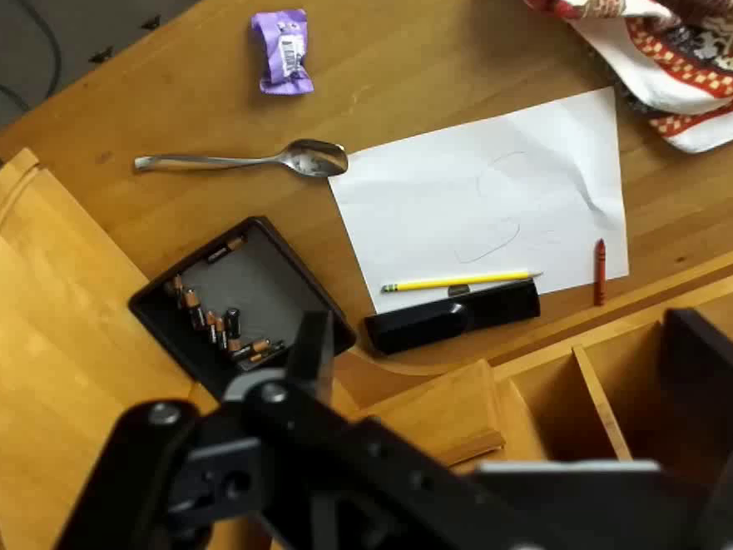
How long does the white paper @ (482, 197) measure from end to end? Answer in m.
0.279 meters.
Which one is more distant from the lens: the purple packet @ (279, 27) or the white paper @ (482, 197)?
The white paper.
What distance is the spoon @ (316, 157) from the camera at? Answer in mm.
576 millimeters.
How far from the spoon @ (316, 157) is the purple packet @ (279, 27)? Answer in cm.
12.2 centimeters.
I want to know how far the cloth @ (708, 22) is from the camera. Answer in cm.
50.4 centimeters.
